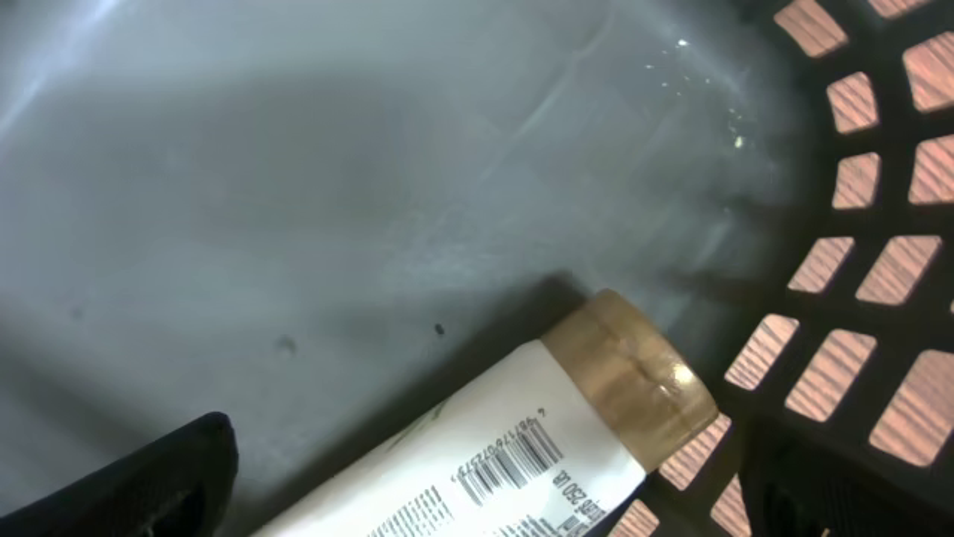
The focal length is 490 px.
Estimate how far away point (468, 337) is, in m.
0.163
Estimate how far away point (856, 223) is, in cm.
14.7
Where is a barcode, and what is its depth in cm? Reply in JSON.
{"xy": [525, 454], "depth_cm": 11.9}
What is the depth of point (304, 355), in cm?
15.7
